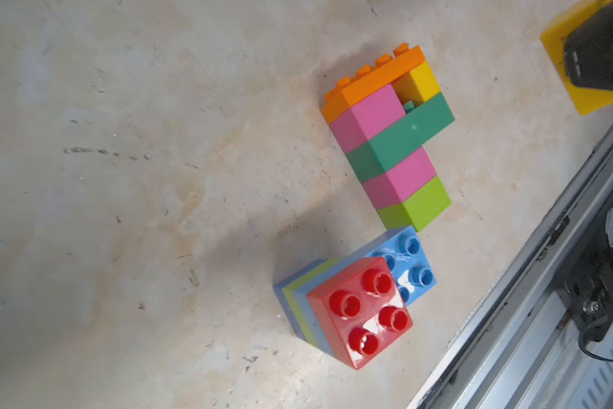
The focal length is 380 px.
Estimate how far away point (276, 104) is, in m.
0.213
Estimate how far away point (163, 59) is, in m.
0.188
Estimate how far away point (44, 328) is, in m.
0.162
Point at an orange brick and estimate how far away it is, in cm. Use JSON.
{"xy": [377, 74], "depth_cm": 20.9}
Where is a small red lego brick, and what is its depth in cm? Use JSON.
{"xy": [358, 306], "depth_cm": 14.5}
